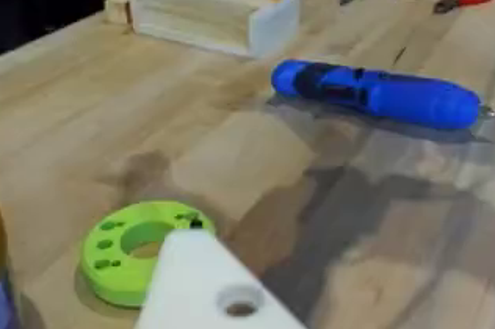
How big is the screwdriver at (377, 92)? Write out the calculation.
True size: about 22.5 cm
Opposite edges: (272, 72), (491, 114)
Size in the image = sqrt((491 - 272)^2 + (114 - 72)^2) = 223 px
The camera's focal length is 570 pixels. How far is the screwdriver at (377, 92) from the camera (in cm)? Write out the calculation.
Distance = focal length * true size / size in the image = 570 * 22.5 / 223 = 57.5 cm
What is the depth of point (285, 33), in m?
0.721
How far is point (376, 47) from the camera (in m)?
0.709
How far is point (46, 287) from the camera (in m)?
0.374
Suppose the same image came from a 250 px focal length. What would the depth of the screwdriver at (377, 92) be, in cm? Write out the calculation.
Distance = focal length * true size / size in the image = 250 * 22.5 / 223 = 25.2 cm
